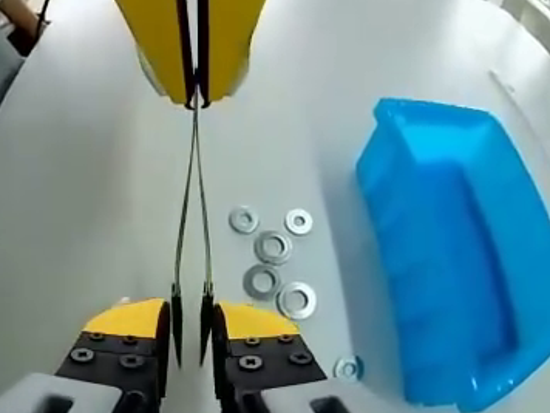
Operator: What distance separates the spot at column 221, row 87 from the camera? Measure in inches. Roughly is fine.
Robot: Approximately 3 inches
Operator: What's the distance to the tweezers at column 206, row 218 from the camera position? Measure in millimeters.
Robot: Approximately 170 millimeters
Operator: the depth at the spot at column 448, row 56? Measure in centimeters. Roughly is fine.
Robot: Approximately 36 centimeters
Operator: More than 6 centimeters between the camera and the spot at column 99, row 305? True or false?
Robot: True
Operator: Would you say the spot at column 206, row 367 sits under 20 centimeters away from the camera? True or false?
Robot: True
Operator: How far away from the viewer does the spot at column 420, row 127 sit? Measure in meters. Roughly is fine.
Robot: Approximately 0.19 meters
